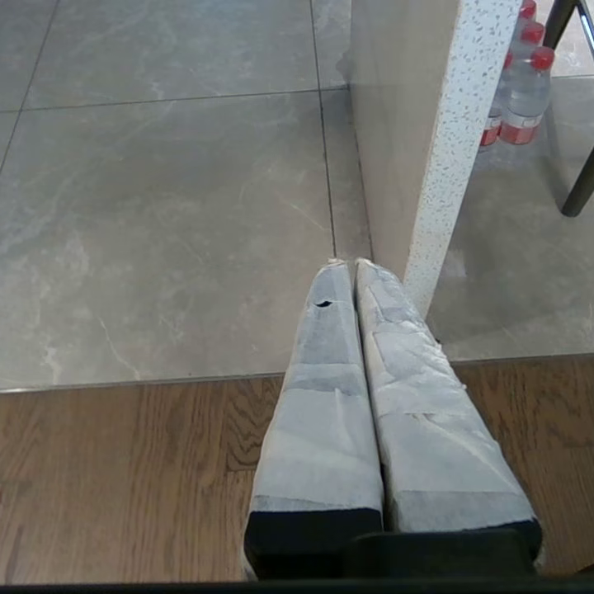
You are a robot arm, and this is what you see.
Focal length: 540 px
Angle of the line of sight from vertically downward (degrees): 32
